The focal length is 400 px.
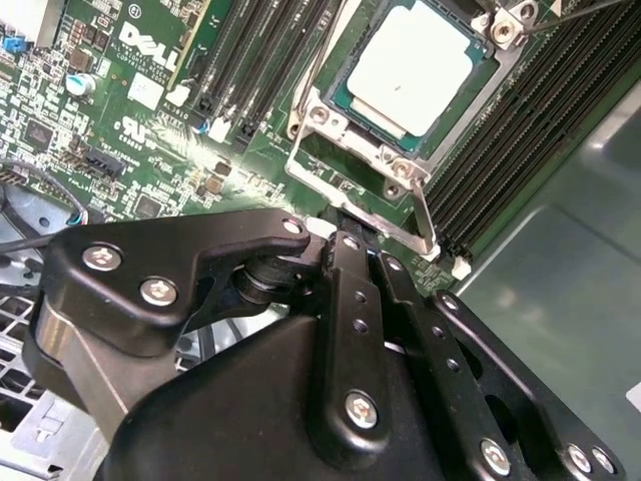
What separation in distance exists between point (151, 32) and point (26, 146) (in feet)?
0.280

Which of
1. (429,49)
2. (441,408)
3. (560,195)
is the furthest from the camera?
(560,195)

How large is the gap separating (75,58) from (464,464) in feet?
0.664

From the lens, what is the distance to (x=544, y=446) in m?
0.081

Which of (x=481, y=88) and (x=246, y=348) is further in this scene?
(x=481, y=88)

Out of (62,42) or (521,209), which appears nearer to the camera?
(62,42)

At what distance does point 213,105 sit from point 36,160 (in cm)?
9.8

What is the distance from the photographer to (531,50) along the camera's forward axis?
0.173 m

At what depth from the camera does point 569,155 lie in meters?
0.197

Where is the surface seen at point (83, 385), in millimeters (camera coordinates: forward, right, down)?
(67, -40, 25)

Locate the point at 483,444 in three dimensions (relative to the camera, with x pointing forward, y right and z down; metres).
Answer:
(0.066, 0.028, 0.035)

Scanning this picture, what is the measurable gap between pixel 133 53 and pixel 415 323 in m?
0.165

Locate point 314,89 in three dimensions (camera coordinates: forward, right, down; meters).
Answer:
(0.177, -0.002, -0.067)

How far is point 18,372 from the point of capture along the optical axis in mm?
190

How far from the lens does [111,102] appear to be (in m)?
0.181

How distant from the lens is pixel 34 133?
0.612ft

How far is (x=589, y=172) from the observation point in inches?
7.17

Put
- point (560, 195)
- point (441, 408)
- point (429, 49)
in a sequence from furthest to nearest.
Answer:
point (560, 195) → point (429, 49) → point (441, 408)

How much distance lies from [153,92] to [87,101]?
0.031 meters

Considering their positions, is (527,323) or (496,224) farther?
(496,224)

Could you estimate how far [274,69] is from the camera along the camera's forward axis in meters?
0.174

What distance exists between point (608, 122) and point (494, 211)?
65 mm

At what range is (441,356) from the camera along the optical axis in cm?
8.6
